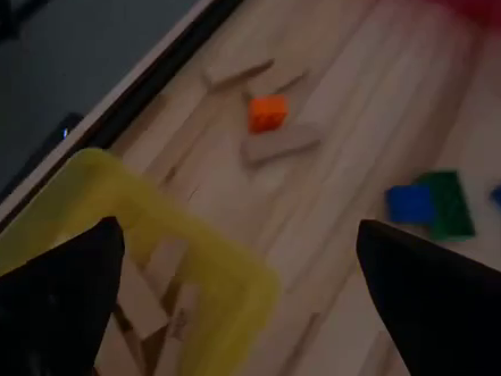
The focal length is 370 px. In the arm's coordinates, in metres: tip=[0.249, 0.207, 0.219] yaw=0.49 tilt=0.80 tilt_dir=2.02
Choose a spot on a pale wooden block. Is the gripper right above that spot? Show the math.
Pale wooden block: at (167, 257)
Where the gripper would land: (215, 310)
Offset right in the picture ≈ -0.040 m
Offset up in the picture ≈ 0.040 m
Picture right, in the arm's axes = (cos(yaw), sin(yaw)) = (cos(0.49), sin(0.49)) = (0.882, 0.471)
Picture up, in the arm's axes = (-sin(yaw), cos(yaw)) = (-0.471, 0.882)
Move = offset right × picture right + offset up × picture up = -0.040 × (0.882, 0.471) + 0.040 × (-0.471, 0.882) = (-0.054, 0.016) m
Target = tip + move = (0.249, 0.207) + (-0.054, 0.016) = (0.195, 0.223) m
Length of the move = √((-0.054)² + 0.016²) = 0.056 m
Lined up (within 0.02 m)? 0.056 ≥ 0.02, so no
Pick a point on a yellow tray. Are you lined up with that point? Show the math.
Yellow tray: at (93, 190)
Where the gripper would land: (215, 310)
Offset right in the picture ≈ -0.109 m
Offset up in the picture ≈ 0.098 m
Picture right, in the arm's axes = (cos(yaw), sin(yaw)) = (cos(0.49), sin(0.49)) = (0.882, 0.471)
Picture up, in the arm's axes = (-sin(yaw), cos(yaw)) = (-0.471, 0.882)
Move = offset right × picture right + offset up × picture up = -0.109 × (0.882, 0.471) + 0.098 × (-0.471, 0.882) = (-0.142, 0.035) m
Target = tip + move = (0.249, 0.207) + (-0.142, 0.035) = (0.107, 0.242) m
Length of the move = √((-0.142)² + 0.035²) = 0.146 m
Lined up (within 0.02 m)? 0.146 ≥ 0.02, so no
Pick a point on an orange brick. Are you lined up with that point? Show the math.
Orange brick: at (268, 107)
Where the gripper would land: (215, 310)
Offset right in the picture ≈ 0.049 m
Offset up in the picture ≈ 0.179 m
Picture right, in the arm's axes = (cos(yaw), sin(yaw)) = (cos(0.49), sin(0.49)) = (0.882, 0.471)
Picture up, in the arm's axes = (-sin(yaw), cos(yaw)) = (-0.471, 0.882)
Move = offset right × picture right + offset up × picture up = 0.049 × (0.882, 0.471) + 0.179 × (-0.471, 0.882) = (-0.041, 0.181) m
Target = tip + move = (0.249, 0.207) + (-0.041, 0.181) = (0.208, 0.388) m
Length of the move = √((-0.041)² + 0.181²) = 0.186 m
Lined up (within 0.02 m)? 0.186 ≥ 0.02, so no
